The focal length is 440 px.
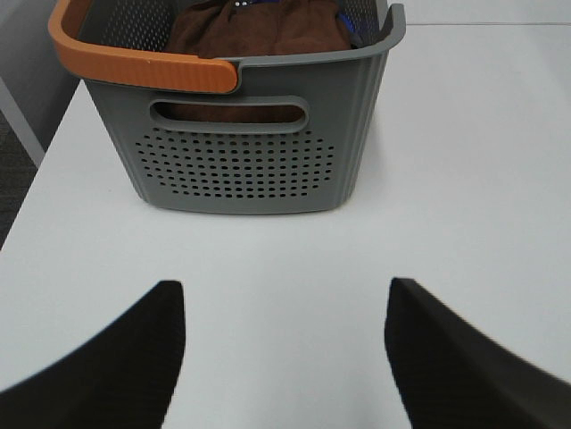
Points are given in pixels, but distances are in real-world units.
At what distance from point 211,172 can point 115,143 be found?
0.087 metres

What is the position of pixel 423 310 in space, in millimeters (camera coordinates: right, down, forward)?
(31, 25, 97)

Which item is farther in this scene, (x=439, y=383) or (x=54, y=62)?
(x=54, y=62)

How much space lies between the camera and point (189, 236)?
1.422 ft

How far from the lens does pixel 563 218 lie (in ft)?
1.477

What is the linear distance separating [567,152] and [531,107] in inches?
3.17

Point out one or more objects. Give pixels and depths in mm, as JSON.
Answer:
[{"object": "grey perforated basket", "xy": [241, 161], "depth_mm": 376}, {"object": "dark brown towel", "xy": [260, 32], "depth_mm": 487}, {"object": "orange handle", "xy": [134, 67], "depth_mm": 302}]

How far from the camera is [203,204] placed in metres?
0.431

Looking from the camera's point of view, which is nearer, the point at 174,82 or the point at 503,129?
the point at 174,82

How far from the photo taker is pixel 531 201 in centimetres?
46.4

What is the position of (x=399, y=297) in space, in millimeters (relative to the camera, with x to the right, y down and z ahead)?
(28, 25, 108)

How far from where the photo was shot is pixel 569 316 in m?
0.382

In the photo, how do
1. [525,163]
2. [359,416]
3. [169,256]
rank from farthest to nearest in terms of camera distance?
1. [525,163]
2. [169,256]
3. [359,416]

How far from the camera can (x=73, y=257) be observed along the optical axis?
41.7cm

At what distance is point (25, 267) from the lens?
409 mm

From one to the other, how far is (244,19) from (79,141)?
0.239 metres

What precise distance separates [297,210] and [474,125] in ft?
0.853

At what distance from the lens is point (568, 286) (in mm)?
401
